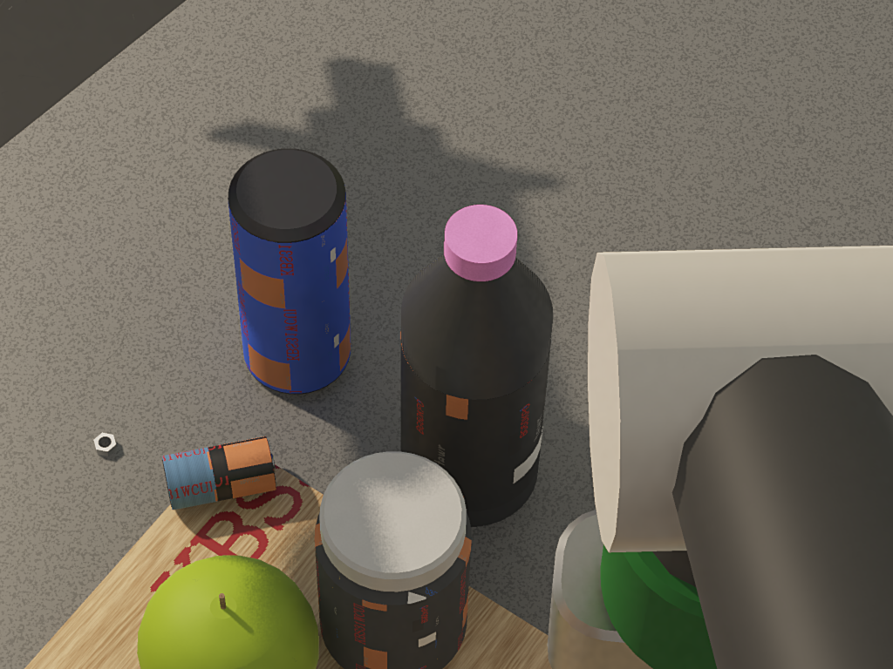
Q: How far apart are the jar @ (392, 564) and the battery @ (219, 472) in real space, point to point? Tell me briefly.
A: distance from the jar @ (392, 564) to the battery @ (219, 472) is roughly 0.146 metres
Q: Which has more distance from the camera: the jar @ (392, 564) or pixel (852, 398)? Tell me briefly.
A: Of pixel (852, 398) and the jar @ (392, 564), the camera is farther from the jar @ (392, 564).
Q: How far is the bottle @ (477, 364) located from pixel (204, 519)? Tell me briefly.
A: The 3D distance between the bottle @ (477, 364) and pixel (204, 519) comes to 0.184 metres.
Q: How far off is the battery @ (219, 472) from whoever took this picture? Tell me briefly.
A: From the viewpoint of this photo, the battery @ (219, 472) is 1.072 metres away.
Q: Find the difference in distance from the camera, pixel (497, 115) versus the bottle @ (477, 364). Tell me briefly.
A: Relative to the bottle @ (477, 364), pixel (497, 115) is further back by 0.253 metres.
